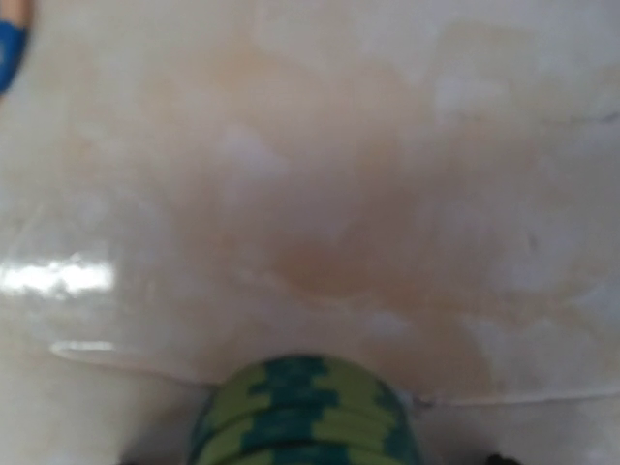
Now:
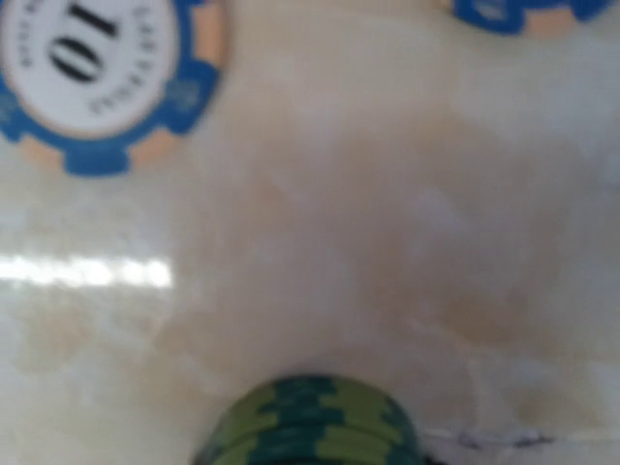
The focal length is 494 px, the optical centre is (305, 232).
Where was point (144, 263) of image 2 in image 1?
out of view
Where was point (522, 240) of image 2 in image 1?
[348, 177]
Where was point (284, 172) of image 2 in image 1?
[92, 123]
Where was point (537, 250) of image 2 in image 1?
[367, 187]
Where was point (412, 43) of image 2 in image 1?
out of view
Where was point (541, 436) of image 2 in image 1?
[416, 401]
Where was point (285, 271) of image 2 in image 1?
[106, 223]
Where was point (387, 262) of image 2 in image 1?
[203, 207]
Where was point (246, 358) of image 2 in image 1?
[85, 316]
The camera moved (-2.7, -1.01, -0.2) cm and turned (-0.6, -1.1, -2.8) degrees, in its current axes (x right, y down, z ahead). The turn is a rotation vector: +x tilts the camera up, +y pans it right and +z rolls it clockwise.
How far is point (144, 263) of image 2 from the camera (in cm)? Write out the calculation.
Match in image 1: out of view, so can't triangulate
Depth ≈ 7.8 cm
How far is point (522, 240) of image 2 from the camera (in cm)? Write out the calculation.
Match in image 1: (348, 177)
Lens distortion: too large to triangulate
Depth ≈ 7.7 cm
